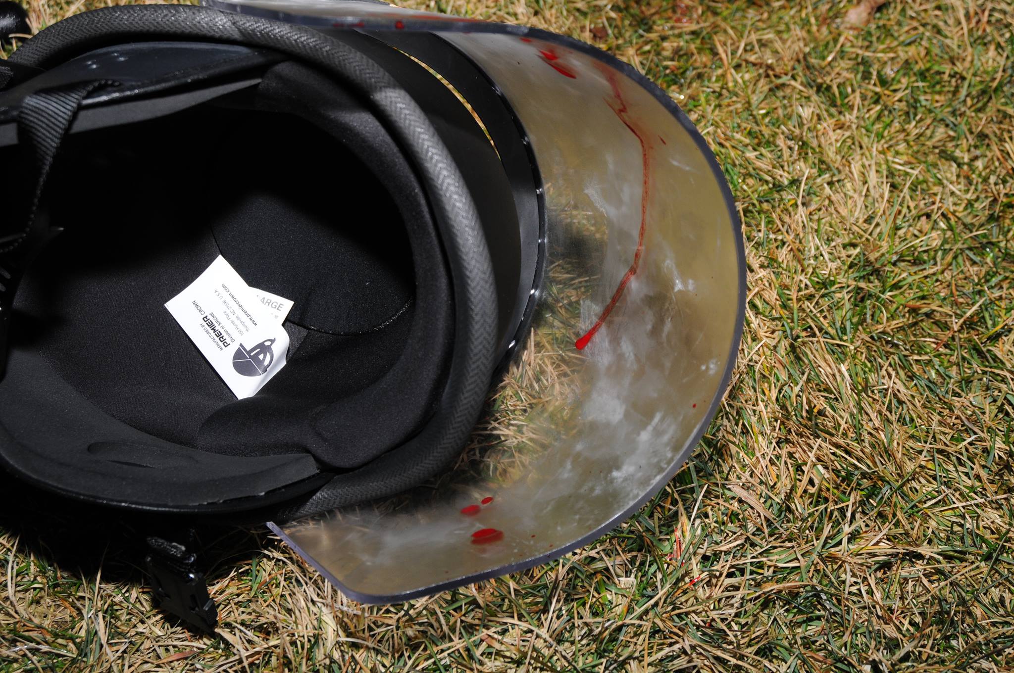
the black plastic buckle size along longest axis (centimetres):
5.5
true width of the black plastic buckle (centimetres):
2.6
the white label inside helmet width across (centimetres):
5.3
